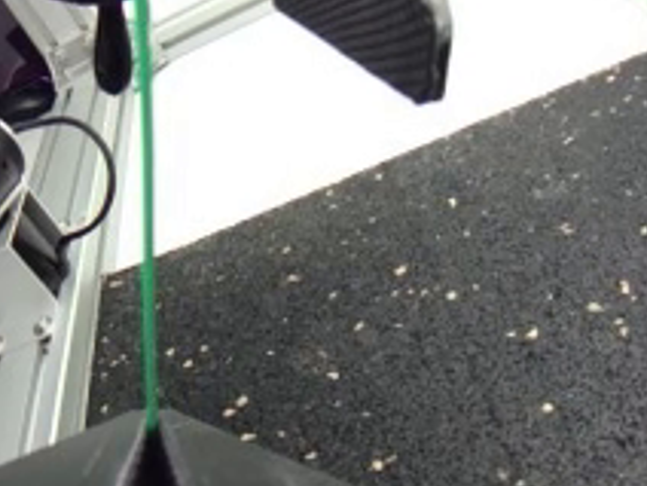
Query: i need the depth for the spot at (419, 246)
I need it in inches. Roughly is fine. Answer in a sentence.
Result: From the lens, the spot at (419, 246) is about 15 inches away.
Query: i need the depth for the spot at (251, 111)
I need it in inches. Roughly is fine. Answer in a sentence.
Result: From the lens, the spot at (251, 111) is about 23 inches away.
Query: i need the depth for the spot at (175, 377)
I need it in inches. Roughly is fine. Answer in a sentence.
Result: From the lens, the spot at (175, 377) is about 15 inches away.
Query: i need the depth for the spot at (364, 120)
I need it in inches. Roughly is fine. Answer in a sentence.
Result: From the lens, the spot at (364, 120) is about 20 inches away.
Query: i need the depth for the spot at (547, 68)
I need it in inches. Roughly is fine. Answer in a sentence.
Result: From the lens, the spot at (547, 68) is about 18 inches away.
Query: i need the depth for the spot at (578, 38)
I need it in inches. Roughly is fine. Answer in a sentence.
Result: From the lens, the spot at (578, 38) is about 19 inches away.
